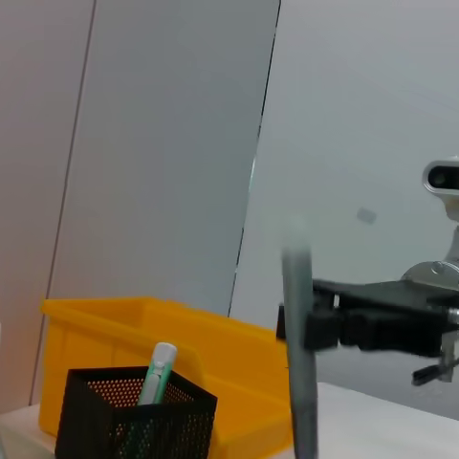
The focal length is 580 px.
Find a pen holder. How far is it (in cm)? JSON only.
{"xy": [102, 425], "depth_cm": 32.9}
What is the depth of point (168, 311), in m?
0.626
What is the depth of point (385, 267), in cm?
93.3
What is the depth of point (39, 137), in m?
0.557
